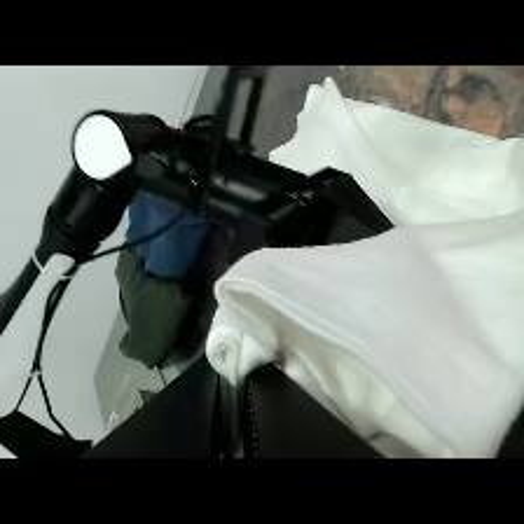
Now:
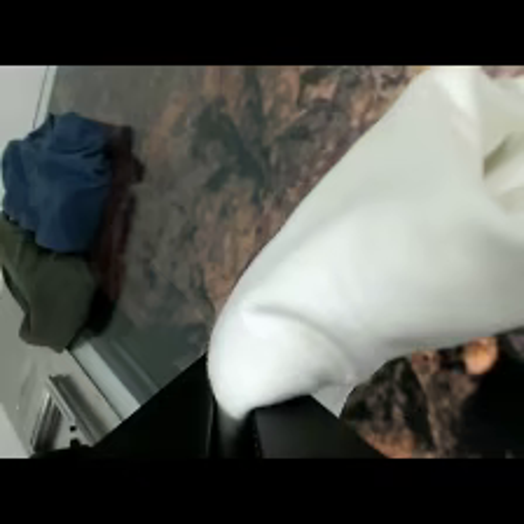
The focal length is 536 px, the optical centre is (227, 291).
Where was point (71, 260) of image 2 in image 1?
[168, 285]
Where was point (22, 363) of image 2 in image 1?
[122, 377]
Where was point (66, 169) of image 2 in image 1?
[176, 207]
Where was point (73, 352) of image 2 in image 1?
[161, 371]
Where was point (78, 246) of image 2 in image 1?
[176, 274]
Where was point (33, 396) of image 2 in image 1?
[125, 407]
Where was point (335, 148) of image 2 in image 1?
hidden
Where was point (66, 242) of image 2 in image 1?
[167, 268]
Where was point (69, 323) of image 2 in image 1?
[158, 341]
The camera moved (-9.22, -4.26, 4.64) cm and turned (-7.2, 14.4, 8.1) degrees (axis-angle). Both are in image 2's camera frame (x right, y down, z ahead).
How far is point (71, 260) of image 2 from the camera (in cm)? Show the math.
Match in image 1: (168, 285)
Lens distortion: small
Without the rotation = (168, 285) rotated by (7.2, -14.4, -8.1) degrees = (19, 234)
Parallax in x = 19 - 71 = -52 px
Pixels from centre = 19 - 227 = -208 px
Depth = (focal length * move right - pixels from centre * move ahead) / parallax = (536 * (-9.22) - (-208) * 4.64) / (-52) = (-4941.92 - (-965.12)) / (-52) = -3976.8 / (-52) = 76.5 cm
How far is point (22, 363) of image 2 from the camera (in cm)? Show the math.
Match in image 1: (122, 377)
Lens distortion: small
Without the rotation = (122, 377) rotated by (7.2, -14.4, -8.1) degrees = (-16, 338)
Parallax in x = -16 - 22 = -38 px
Pixels from centre = -16 - 227 = -243 px
Depth = (focal length * move right - pixels from centre * move ahead) / parallax = (536 * (-9.22) - (-243) * 4.64) / (-38) = (-4941.92 - (-1127.52)) / (-38) = -3814.4 / (-38) = 100.4 cm
